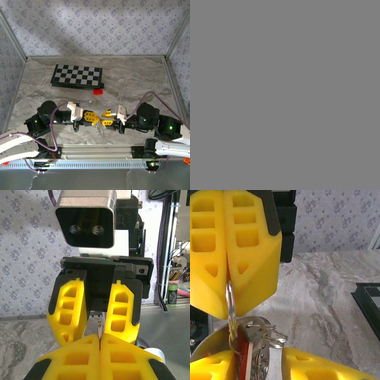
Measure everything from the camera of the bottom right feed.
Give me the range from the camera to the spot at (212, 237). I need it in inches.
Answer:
3.4 inches.
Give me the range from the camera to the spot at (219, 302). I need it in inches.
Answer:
3.1 inches.
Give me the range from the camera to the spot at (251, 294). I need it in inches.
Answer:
3.4 inches.
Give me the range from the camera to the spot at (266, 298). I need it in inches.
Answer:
3.9 inches.
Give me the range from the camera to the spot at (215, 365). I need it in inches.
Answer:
2.9 inches.
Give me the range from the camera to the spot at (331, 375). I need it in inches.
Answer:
2.9 inches.
